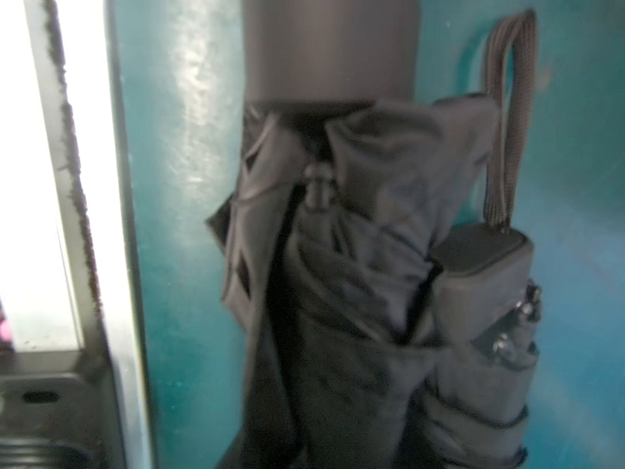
Q: What's the camera depth reading for pixel (260, 429), in millimeters? Leave out the unit.
A: 74
Q: What is the distance between pixel (133, 447) and pixel (220, 168), measured point to point, in millimeters? Leave out the unit.
A: 133
Q: Is pixel (551, 277) more than 350 millimetres from where the picture was taken?
A: nope
Q: Depth order question: does pixel (133, 447) come after pixel (509, 111) going away from the camera?
A: yep
Q: Tell me the distance between the camera and pixel (577, 355). Give it in millimeters. Leave out the unit.
A: 175
